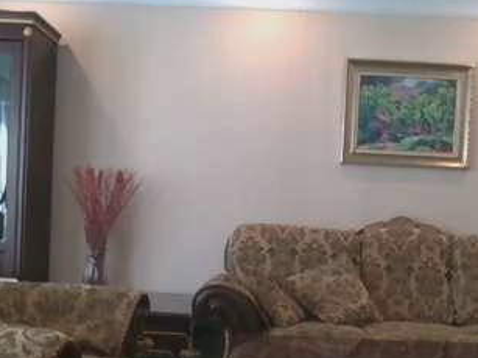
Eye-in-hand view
Input: Let's figure out how wide the framed painting near (407,113) is.
Output: Maybe 0.77 m.
Input: How far back from the lens is the framed painting near (407,113)?
Output: I'd estimate 3.82 m.
